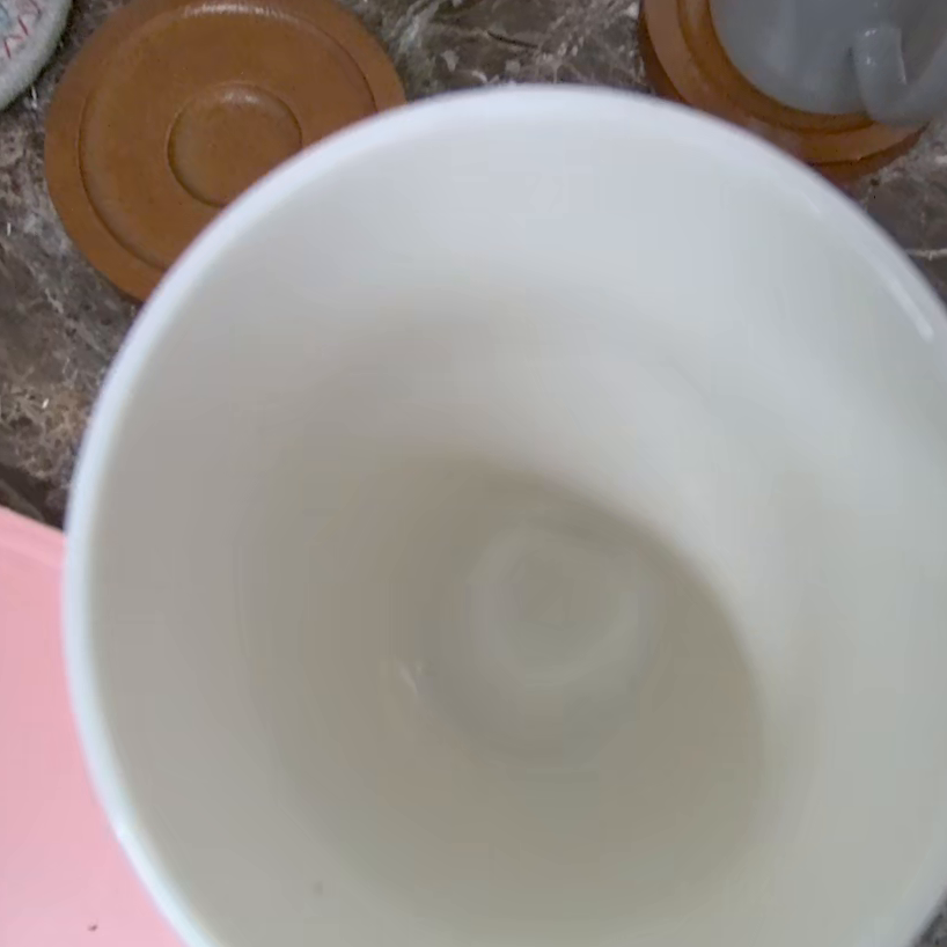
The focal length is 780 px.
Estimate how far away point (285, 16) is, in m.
0.246
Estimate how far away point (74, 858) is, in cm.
20.8
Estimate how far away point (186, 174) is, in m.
0.240
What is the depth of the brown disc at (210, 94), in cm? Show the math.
Actual span: about 10.4 cm
Opposite edges: (57, 210), (333, 2)
Apparent span = sqrt((333 - 57)^2 + (210 - 2)^2) = 346 px
Distance = focal length * actual span / apparent span = 780 * 10.4 / 346 = 23.4 cm
